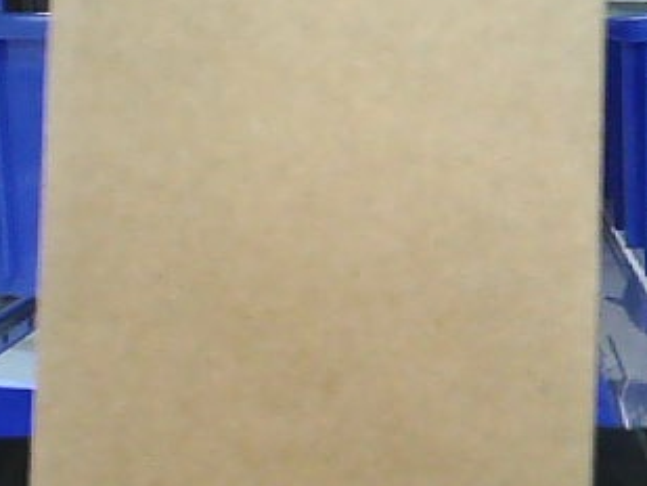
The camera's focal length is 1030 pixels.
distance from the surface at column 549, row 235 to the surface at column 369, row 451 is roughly two centimetres
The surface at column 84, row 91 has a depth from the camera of nine centimetres.
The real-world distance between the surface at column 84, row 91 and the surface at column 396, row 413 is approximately four centimetres.
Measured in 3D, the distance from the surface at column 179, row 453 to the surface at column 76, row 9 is four centimetres.
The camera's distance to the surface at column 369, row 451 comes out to nine centimetres.
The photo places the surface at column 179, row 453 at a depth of nine centimetres.
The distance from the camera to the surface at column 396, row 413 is nine centimetres.
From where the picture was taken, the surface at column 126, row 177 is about nine centimetres away.
